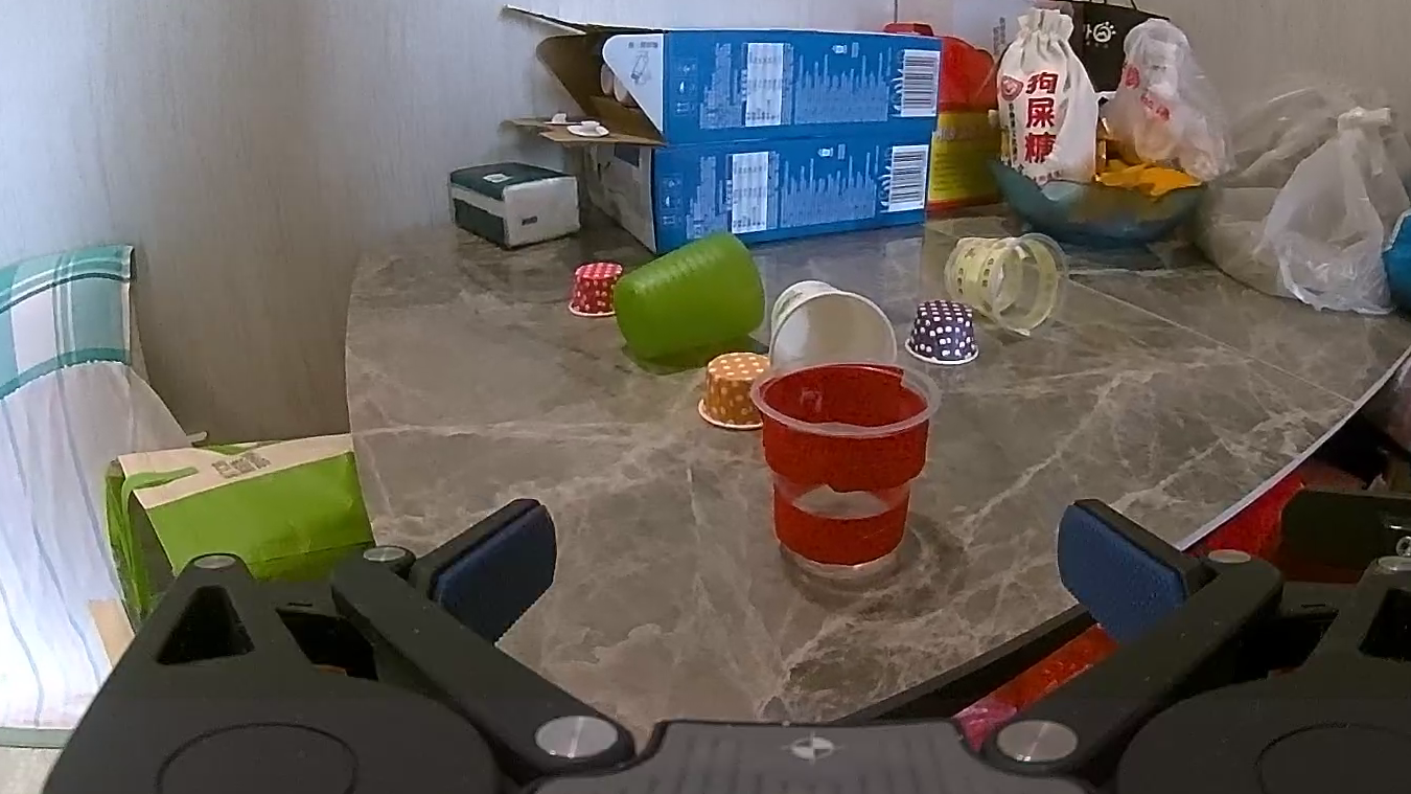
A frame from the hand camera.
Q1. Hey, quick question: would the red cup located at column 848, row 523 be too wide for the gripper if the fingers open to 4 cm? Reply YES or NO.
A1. YES

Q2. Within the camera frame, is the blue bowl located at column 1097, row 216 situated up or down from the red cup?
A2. up

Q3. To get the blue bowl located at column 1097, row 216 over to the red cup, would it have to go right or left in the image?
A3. left

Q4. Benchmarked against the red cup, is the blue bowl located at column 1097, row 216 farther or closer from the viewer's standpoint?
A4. farther

